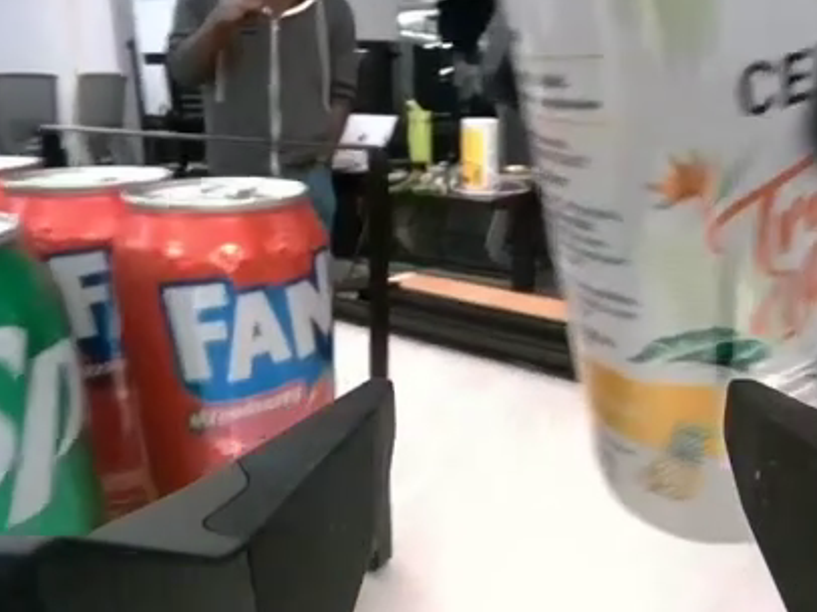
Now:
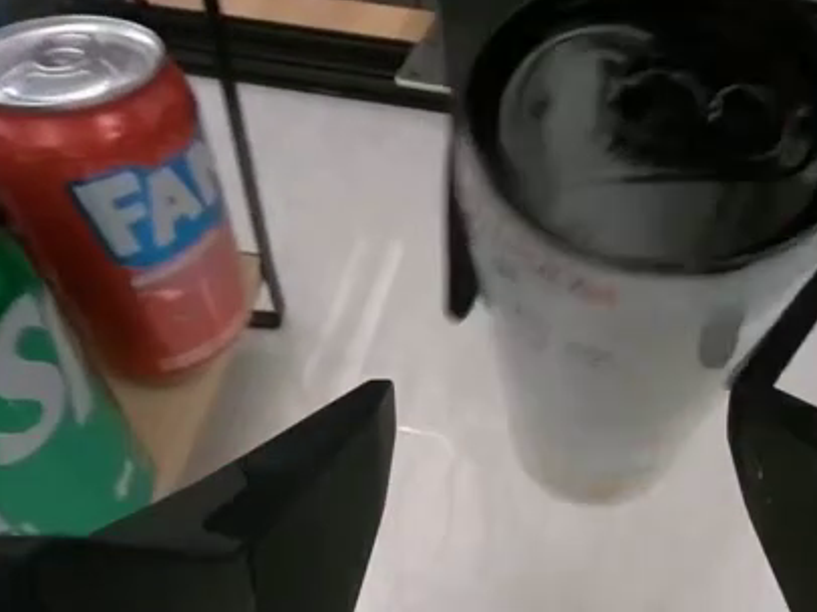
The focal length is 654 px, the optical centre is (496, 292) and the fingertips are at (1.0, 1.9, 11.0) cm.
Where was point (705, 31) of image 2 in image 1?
out of view
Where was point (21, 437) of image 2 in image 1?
out of view
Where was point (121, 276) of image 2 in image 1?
[185, 409]
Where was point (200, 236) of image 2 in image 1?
[277, 388]
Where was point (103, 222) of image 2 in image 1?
[182, 334]
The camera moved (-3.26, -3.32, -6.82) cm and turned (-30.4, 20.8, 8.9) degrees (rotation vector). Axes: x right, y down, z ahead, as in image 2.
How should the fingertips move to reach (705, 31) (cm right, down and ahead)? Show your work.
In image 1: out of view, so can't triangulate
Estimated depth: about 10.3 cm
Right of the camera = (x - centre x) * depth / focal length = (705 - 496) * 10.3 / 654 = 3.3 cm
Down from the camera = (y - centre y) * depth / focal length = (31 - 292) * 10.3 / 654 = -4.1 cm
From the fingertips = (right, down, depth) - fingertips = (3.3, -4.1, 10.3) - (1.0, 1.9, 11.0) = (2.3, -6.0, -0.7) cm
If I closed now, would that point be between the fingertips? no
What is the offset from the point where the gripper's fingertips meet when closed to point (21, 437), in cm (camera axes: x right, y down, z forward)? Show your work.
In image 1: out of view, so can't triangulate
Estimated depth: about 15.4 cm
Right of the camera: about -11.4 cm
Down from the camera: about 3.5 cm
From the fingertips = (right, down, depth) - fingertips = (-11.4, 3.5, 15.4) - (1.0, 1.9, 11.0) = (-12.4, 1.6, 4.4) cm
If I closed now, would that point be between the fingertips? no
